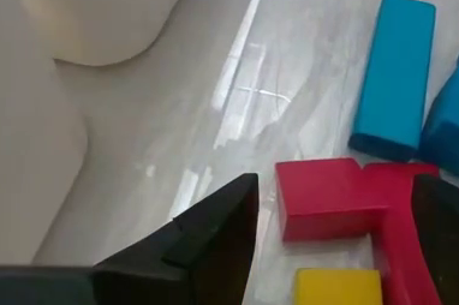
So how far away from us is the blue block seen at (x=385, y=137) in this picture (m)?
0.141

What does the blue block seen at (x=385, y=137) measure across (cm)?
2.4

